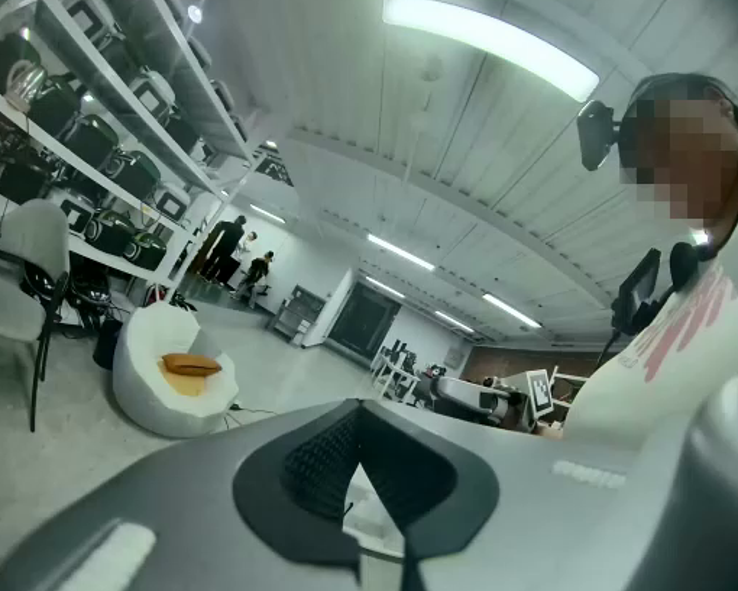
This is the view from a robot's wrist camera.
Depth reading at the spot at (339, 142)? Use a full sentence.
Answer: Looking through the camera, the spot at (339, 142) is about 235 centimetres away.
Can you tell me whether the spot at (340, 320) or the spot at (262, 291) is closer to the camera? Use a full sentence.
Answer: Looking at the spot at (340, 320) and the spot at (262, 291), the camera sits closer to the spot at (262, 291).
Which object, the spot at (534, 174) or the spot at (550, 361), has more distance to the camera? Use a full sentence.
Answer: Ranking the spot at (534, 174) and the spot at (550, 361) by depth, the farther comes out as the spot at (550, 361).
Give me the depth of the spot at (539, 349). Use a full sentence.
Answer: The z-distance from the camera to the spot at (539, 349) is 437 centimetres.
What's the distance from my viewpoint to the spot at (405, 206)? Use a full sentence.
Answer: The estimated depth of the spot at (405, 206) from the camera is 303 centimetres.
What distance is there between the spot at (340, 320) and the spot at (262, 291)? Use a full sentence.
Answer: The spot at (340, 320) and the spot at (262, 291) are 224 centimetres apart.
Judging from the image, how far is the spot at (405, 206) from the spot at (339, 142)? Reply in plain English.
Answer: Straight-line distance, the spot at (405, 206) to the spot at (339, 142): 126 centimetres.
